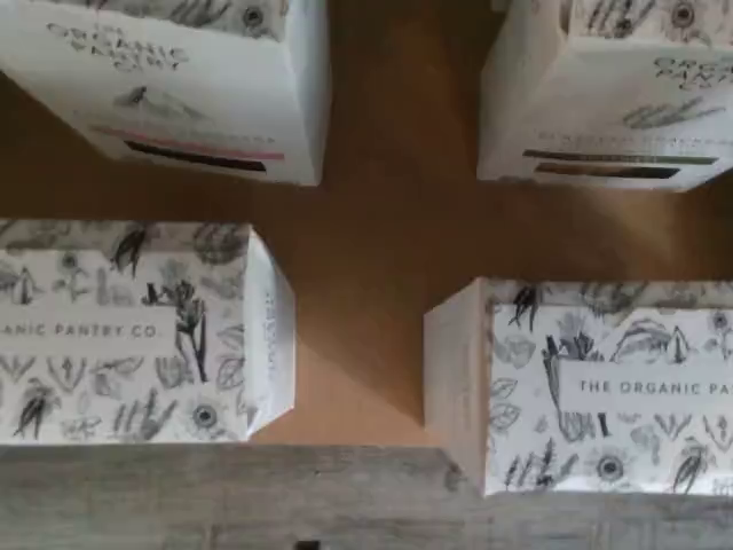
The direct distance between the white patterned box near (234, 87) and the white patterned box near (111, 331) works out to 0.109 metres.
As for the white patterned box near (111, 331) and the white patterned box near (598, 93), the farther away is the white patterned box near (598, 93).
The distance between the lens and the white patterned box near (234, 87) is 0.259 metres.
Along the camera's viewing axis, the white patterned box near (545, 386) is 0.199 metres out.
